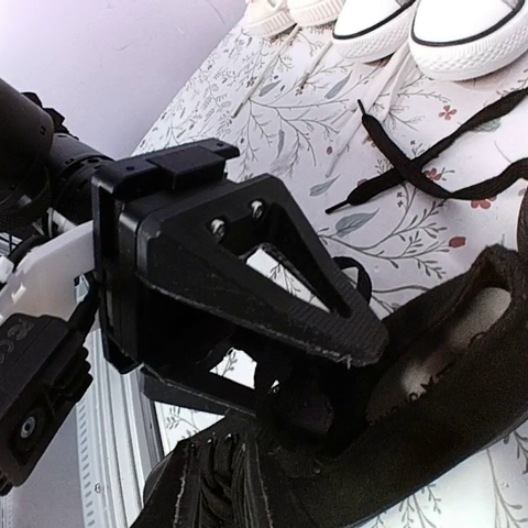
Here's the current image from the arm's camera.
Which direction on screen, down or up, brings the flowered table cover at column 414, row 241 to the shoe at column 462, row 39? Up
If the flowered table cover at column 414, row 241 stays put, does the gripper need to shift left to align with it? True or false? False
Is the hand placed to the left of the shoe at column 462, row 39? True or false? True
